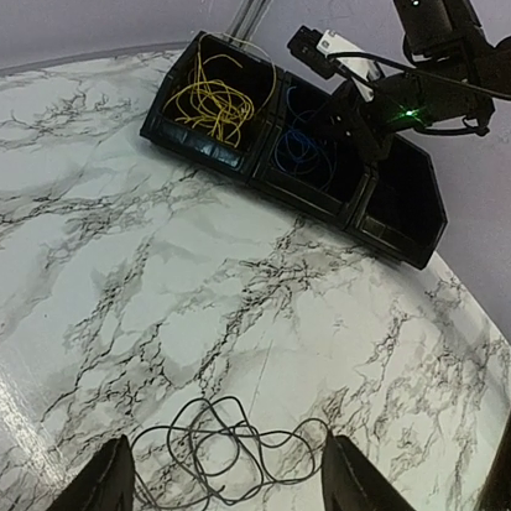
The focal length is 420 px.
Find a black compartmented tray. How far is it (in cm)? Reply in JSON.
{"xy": [254, 78], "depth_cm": 50.9}
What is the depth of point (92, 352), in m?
0.291
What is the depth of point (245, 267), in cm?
39.4
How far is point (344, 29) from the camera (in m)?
0.576
